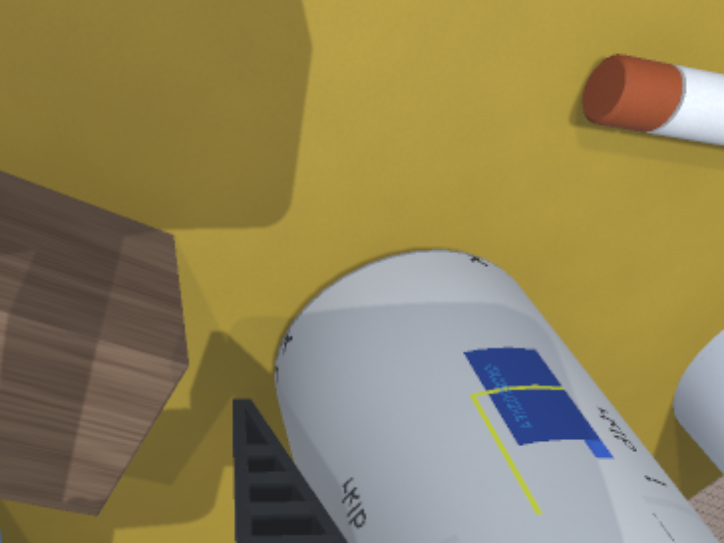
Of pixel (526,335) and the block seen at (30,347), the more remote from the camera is pixel (526,335).
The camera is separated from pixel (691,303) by 22.0 cm.
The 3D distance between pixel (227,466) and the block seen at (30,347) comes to 11.5 cm.
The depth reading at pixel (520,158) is 17.2 cm.
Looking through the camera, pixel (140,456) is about 19.4 cm away.
